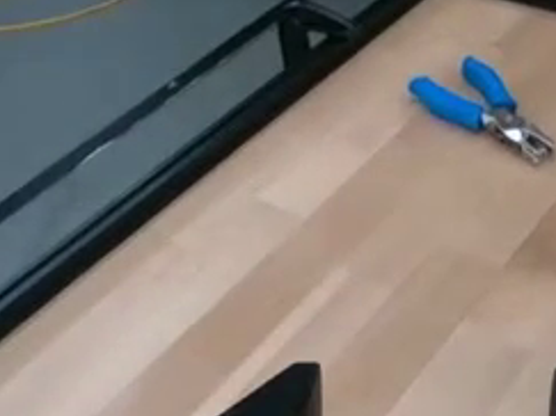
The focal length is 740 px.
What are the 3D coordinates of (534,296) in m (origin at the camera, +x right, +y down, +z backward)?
(0.161, 0.055, -0.448)

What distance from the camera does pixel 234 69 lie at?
2469 millimetres

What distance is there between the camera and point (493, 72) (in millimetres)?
602

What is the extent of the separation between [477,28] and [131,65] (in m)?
2.034

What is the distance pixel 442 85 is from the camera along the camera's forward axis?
63.6 centimetres

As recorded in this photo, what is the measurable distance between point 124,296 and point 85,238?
2.27 inches

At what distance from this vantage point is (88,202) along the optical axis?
2086 mm

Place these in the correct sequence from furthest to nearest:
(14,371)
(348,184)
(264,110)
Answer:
1. (264,110)
2. (348,184)
3. (14,371)

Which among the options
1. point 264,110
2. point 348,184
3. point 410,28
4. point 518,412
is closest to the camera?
point 518,412

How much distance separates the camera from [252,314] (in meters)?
0.477

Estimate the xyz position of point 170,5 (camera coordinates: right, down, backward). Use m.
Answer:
(-0.387, -0.748, -2.890)

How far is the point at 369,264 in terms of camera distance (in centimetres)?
49.3

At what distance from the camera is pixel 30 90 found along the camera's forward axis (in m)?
2.571

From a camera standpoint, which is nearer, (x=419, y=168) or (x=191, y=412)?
(x=191, y=412)

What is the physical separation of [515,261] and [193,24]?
2.429 m

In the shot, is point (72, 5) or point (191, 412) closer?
point (191, 412)

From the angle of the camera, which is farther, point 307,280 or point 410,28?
point 410,28

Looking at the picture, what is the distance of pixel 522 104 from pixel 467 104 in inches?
2.16

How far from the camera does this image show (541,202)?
509 millimetres

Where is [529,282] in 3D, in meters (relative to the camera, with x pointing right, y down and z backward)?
(0.161, 0.047, -0.457)

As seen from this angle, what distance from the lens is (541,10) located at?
70.6 centimetres

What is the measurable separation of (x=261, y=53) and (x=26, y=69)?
820 millimetres

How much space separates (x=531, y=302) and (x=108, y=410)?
0.263 metres
